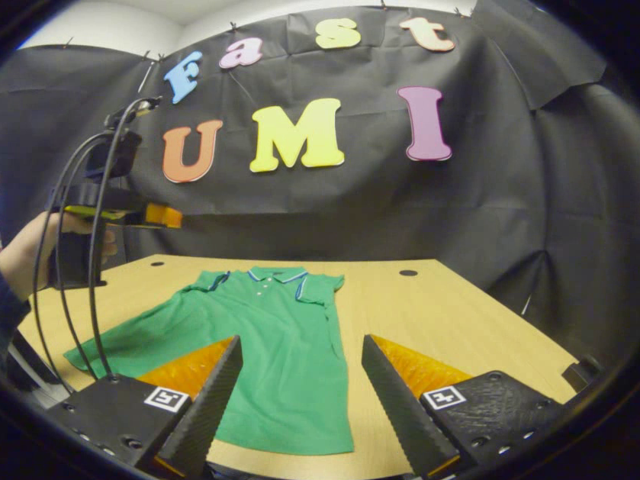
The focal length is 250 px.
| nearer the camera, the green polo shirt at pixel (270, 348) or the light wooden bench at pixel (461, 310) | the green polo shirt |
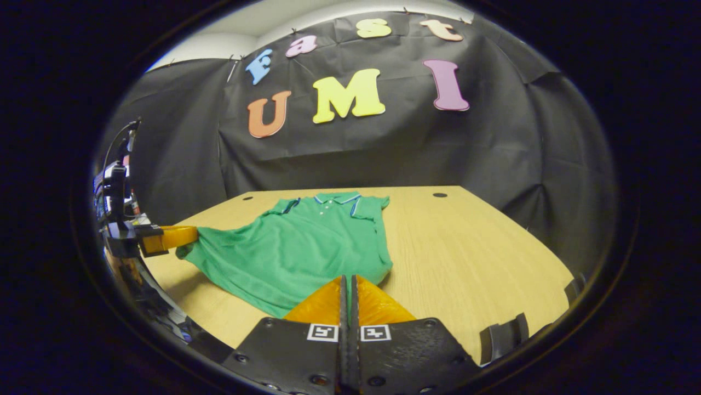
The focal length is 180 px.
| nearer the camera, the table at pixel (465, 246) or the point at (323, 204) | the table at pixel (465, 246) |
